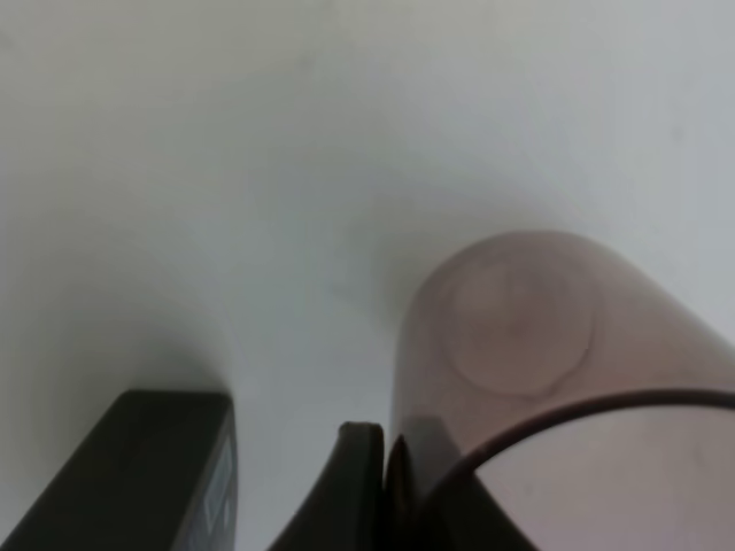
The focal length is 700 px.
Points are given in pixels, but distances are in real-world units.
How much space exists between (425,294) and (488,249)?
0.02m

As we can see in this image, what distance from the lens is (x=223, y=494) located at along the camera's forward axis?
191mm

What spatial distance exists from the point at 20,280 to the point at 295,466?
0.308ft

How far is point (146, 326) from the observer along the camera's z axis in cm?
19.6

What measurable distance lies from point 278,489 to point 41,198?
0.352ft

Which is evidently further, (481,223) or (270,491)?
(270,491)

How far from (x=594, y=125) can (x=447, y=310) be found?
0.06 metres

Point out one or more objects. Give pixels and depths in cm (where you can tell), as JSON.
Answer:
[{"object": "translucent pink cup", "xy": [540, 346]}, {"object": "dark green pump bottle", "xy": [139, 483], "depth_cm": 16.7}]

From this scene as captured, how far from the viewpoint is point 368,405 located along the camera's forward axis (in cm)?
20.4

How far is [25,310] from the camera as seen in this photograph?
7.67 inches

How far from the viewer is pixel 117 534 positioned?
152 millimetres

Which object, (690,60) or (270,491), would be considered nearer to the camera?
(690,60)

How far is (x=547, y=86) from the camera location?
0.573 feet

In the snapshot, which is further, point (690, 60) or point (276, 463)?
point (276, 463)

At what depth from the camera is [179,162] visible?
0.18 m

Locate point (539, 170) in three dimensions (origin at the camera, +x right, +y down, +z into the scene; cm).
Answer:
(4.5, -2.6, 18.1)

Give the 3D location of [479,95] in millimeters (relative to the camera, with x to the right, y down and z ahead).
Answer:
(28, -44, 176)

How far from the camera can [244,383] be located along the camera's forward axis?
0.662 ft
